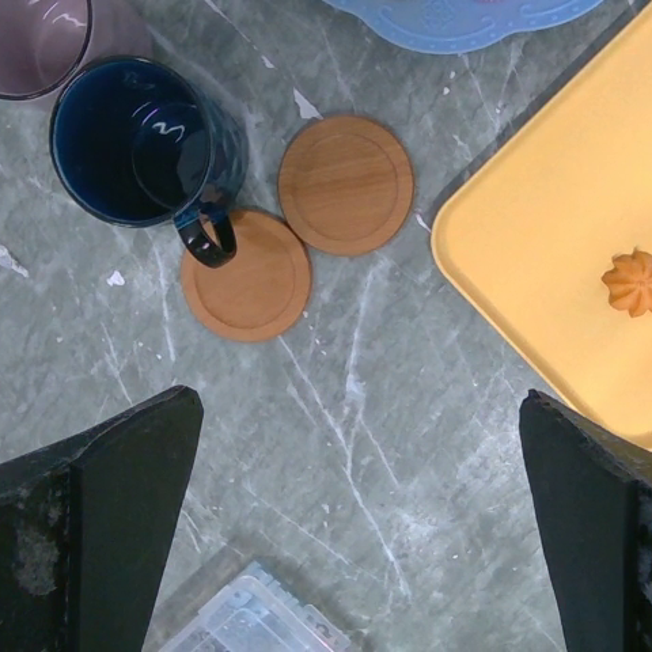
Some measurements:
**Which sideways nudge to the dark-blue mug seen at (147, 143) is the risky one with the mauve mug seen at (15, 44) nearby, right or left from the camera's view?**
left

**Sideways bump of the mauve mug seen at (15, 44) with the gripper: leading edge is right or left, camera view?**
left

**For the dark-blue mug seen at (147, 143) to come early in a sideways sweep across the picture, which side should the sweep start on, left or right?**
left

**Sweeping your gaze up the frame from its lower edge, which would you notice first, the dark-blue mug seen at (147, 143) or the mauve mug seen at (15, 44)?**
the dark-blue mug

